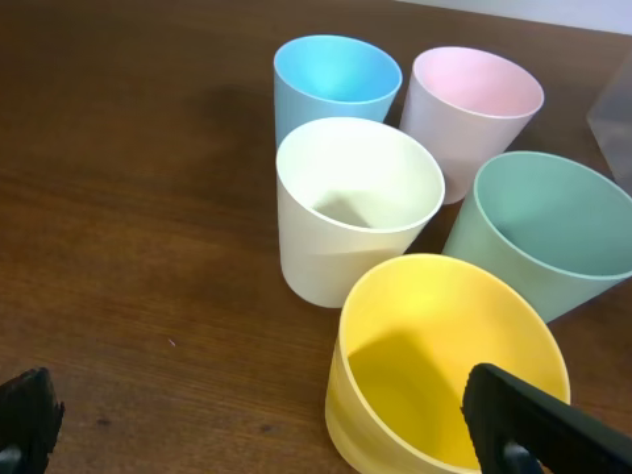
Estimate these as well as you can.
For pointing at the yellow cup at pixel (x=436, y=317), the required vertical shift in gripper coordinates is down.
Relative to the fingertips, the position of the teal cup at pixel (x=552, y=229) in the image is higher.
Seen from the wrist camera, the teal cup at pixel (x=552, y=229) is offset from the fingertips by 156 mm right.
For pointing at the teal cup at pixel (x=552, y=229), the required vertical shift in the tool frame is down.
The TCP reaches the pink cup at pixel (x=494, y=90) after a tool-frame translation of 149 mm right, 37 mm up and 221 mm forward.
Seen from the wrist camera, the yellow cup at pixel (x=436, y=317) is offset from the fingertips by 74 mm right.
